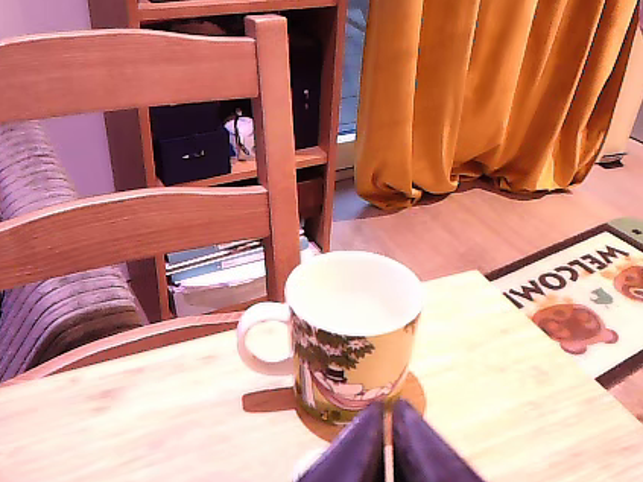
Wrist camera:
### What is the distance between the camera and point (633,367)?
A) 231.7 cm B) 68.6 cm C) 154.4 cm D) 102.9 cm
C)

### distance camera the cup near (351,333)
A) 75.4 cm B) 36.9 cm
B)

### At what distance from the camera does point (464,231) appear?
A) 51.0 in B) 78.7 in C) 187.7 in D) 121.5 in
B)

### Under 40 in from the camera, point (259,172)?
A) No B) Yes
B)

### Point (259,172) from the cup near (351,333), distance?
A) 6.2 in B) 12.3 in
B)

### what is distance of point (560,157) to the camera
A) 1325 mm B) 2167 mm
B)

